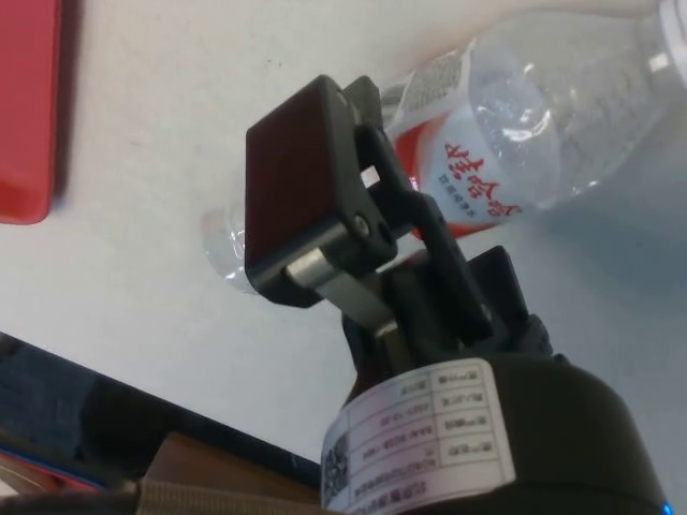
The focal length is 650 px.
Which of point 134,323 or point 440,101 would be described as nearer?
point 440,101

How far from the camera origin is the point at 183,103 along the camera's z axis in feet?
1.042

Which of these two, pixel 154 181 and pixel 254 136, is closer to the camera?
pixel 254 136

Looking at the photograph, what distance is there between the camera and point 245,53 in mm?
285

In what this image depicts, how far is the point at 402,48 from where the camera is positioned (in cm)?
26.3

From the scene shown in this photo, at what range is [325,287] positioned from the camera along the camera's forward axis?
17.9 cm

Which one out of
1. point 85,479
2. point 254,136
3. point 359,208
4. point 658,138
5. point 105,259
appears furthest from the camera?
point 85,479

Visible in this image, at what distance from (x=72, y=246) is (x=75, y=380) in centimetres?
248.9

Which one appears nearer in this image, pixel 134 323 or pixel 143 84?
pixel 143 84

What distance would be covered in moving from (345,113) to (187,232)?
0.221 meters

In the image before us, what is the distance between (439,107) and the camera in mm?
219

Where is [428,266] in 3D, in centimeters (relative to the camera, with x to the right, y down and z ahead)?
(2.6, -0.1, 20.0)

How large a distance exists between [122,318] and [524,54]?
38.7 centimetres

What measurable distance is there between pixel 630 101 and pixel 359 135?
0.085 m

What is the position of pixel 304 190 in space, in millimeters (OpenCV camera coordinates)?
(-11, -21, 175)

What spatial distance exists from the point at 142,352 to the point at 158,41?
1.038 feet

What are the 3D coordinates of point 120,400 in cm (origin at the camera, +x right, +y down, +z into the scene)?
(-53.1, 31.0, 155.4)

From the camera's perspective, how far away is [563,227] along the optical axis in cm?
31.5

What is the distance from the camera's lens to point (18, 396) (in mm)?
2974

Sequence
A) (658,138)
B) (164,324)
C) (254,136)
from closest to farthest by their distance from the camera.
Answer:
1. (254,136)
2. (658,138)
3. (164,324)

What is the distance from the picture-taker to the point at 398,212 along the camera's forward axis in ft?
0.651

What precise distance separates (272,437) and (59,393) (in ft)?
8.332

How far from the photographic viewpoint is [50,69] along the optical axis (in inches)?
11.80
